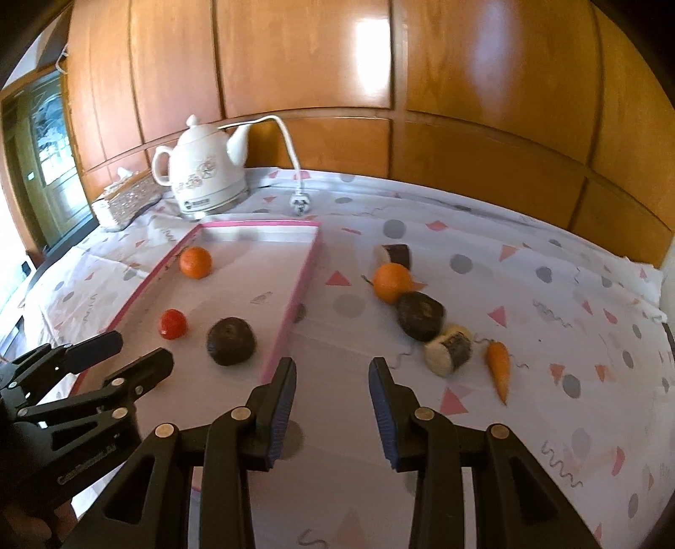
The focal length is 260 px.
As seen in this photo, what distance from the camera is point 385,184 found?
429 millimetres

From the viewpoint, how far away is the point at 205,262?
275mm

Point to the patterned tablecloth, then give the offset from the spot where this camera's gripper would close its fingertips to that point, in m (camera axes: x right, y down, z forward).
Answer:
[549,296], offset (0.285, -0.034, 0.124)

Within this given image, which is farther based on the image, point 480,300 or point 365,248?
point 365,248

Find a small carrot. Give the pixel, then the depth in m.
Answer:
(497, 364), 0.186 m

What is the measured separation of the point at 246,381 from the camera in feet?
0.62

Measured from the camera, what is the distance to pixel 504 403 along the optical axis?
16.9 cm

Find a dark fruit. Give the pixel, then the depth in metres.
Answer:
[419,316], 0.213 metres

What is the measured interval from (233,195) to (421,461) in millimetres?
493

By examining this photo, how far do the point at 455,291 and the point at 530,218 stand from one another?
0.906 feet

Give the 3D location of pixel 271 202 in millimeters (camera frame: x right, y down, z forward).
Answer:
(-108, -167, 441)

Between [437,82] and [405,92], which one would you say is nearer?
[437,82]

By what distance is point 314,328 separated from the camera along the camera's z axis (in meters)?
0.23

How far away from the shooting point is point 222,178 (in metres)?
0.40

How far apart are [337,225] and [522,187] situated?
352 millimetres

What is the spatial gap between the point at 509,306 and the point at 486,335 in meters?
0.06

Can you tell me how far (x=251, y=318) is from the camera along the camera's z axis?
23.8 cm

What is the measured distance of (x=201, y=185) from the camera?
1.265 feet

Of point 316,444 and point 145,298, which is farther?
point 145,298

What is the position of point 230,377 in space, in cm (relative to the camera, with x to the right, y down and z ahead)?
(-8.2, 6.7, 19.2)
